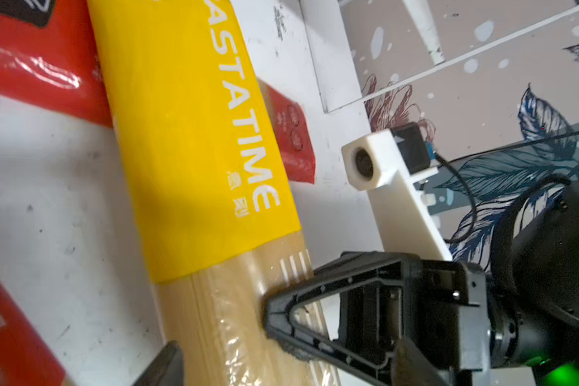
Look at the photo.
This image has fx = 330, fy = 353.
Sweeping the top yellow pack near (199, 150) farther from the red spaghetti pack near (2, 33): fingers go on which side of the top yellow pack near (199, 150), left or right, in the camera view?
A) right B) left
B
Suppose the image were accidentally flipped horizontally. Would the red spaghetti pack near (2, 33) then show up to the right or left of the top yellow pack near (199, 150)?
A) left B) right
B
